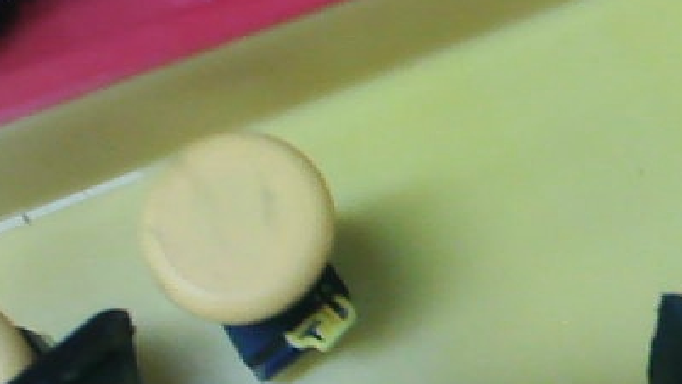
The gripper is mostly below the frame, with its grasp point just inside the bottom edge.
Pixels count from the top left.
the yellow button @ [238, 216] horizontal offset from tool tip	left 3.3 centimeters
the yellow tray @ [669, 90] horizontal side vs hand	right
